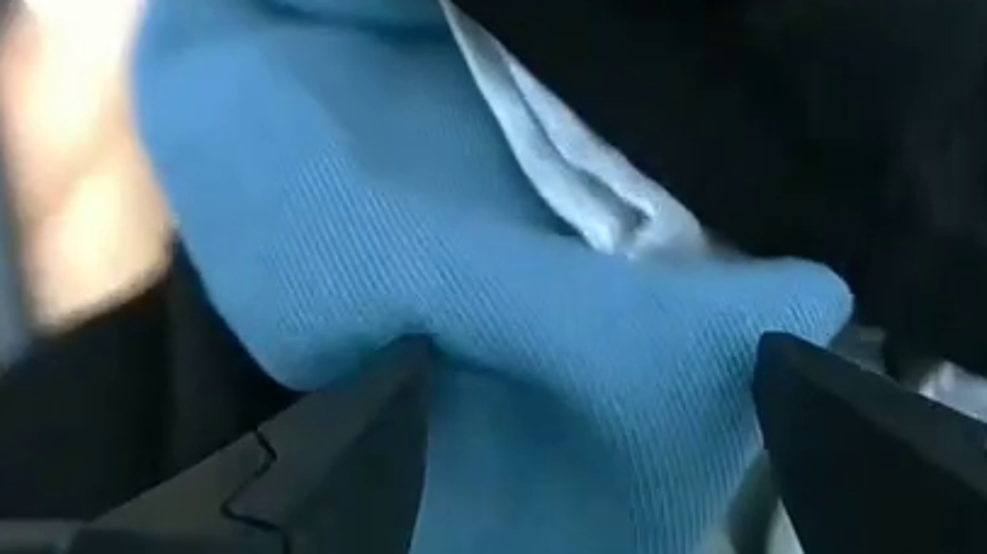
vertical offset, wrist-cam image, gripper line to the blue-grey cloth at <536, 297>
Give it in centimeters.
up 0.8
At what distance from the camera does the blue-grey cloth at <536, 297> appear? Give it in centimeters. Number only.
11.1
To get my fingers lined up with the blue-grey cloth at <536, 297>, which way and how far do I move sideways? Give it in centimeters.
left 0.7
